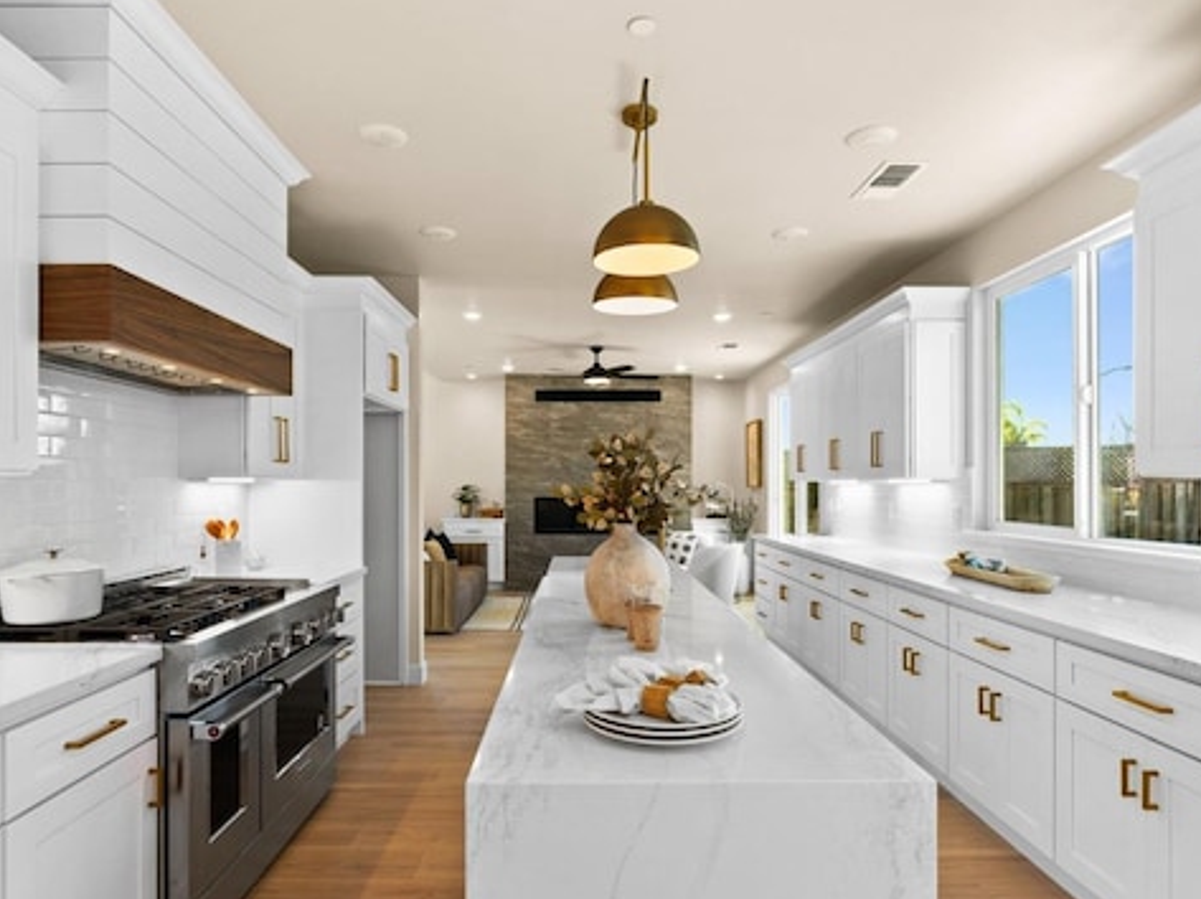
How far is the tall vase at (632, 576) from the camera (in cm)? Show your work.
Endpoints: (624, 523), (624, 629)
Actual size ≈ 32.4 cm
Apparent size = 629 - 523 = 106 px
Focal length ≈ 790 px
Depth = focal length * actual size / apparent size = 790 * 32.4 / 106 = 241.5 cm
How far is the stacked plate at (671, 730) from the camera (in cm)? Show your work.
Endpoints: (583, 722), (742, 718)
Actual size ≈ 27.7 cm
Apparent size = sqrt((742 - 583)^2 + (722 - 718)^2) = 159 px
Depth = focal length * actual size / apparent size = 790 * 27.7 / 159 = 137.6 cm
